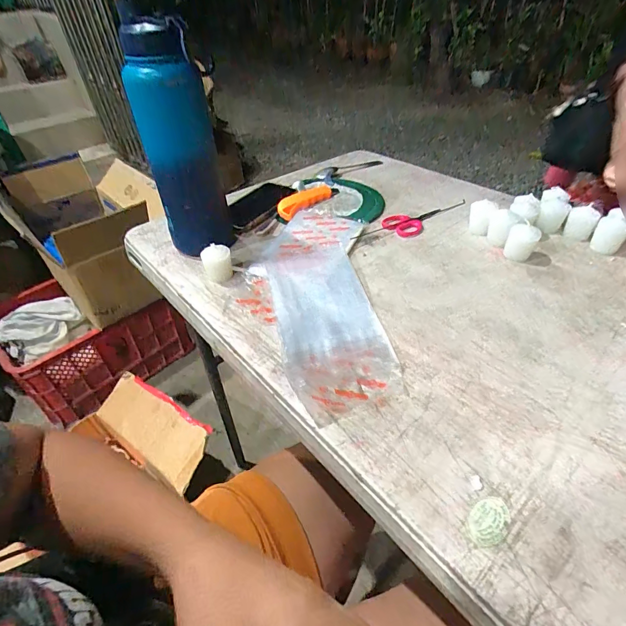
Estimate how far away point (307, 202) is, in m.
0.664
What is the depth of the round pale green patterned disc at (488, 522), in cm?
28.5
